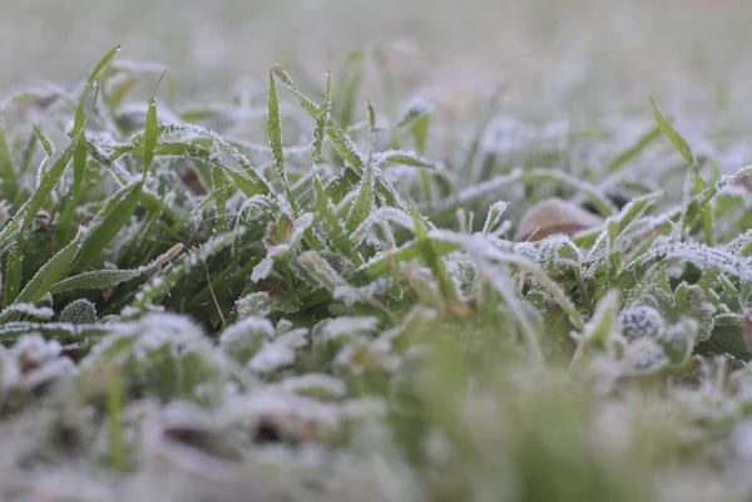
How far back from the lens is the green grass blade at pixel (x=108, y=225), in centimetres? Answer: The depth is 26.2 cm.
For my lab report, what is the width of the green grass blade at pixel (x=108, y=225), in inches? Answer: The green grass blade at pixel (x=108, y=225): about 0.2 in.
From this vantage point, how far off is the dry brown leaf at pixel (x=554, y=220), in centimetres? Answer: The camera is 32.0 cm from the dry brown leaf at pixel (x=554, y=220).
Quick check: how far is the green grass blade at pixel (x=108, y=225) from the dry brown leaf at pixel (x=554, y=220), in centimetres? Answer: I get 12.5 cm.
